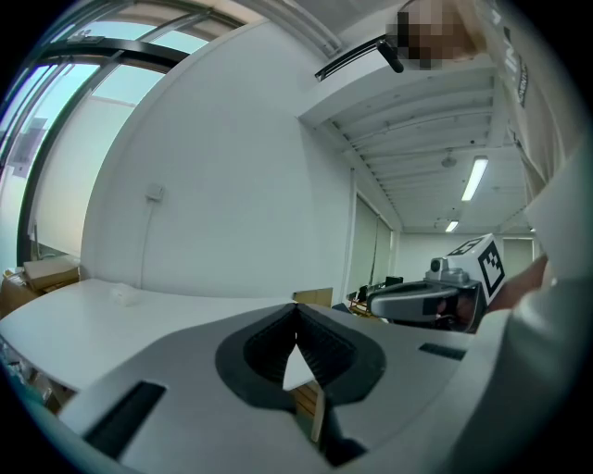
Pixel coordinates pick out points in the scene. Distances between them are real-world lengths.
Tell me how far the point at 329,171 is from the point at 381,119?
2.980ft

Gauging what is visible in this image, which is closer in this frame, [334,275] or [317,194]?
[317,194]

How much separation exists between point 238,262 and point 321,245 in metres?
0.851

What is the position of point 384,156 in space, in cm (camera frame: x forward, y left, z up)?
(173.7, -132.7, 120.8)

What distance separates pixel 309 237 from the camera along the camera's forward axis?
1.283 m

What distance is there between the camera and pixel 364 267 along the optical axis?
2.694 meters

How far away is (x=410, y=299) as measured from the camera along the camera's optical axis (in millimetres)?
120

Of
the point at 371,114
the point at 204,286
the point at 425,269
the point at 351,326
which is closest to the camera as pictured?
the point at 351,326

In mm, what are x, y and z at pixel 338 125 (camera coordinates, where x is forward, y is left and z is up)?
(1429, -517, 1387)

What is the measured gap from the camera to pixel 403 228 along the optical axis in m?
4.178

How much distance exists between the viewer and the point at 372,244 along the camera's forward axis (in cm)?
296.2

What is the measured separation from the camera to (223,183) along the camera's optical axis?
764mm

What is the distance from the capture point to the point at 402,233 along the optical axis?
417.5cm

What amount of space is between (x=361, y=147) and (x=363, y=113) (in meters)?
0.560

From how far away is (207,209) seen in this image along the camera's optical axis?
27.78 inches

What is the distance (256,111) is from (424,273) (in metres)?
5.586

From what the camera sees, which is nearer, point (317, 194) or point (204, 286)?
point (204, 286)

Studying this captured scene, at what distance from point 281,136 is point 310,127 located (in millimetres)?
508

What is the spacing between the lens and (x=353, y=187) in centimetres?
187.5

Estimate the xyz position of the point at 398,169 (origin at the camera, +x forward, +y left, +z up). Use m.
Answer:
(1.907, -1.706, 1.124)

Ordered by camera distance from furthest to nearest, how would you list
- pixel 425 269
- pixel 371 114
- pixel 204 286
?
1. pixel 425 269
2. pixel 371 114
3. pixel 204 286

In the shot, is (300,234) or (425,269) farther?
(425,269)

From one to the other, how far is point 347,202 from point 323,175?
579mm
